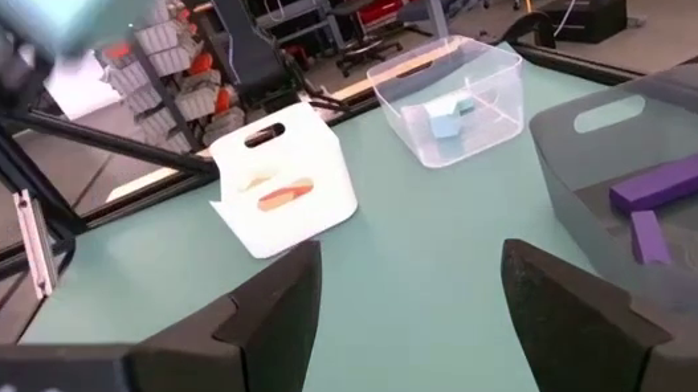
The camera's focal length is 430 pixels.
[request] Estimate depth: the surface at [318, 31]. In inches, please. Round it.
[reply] I'd say 150 in.
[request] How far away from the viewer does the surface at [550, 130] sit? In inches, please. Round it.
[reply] Roughly 13 in from the viewpoint.
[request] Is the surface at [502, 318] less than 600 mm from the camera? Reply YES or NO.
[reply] YES
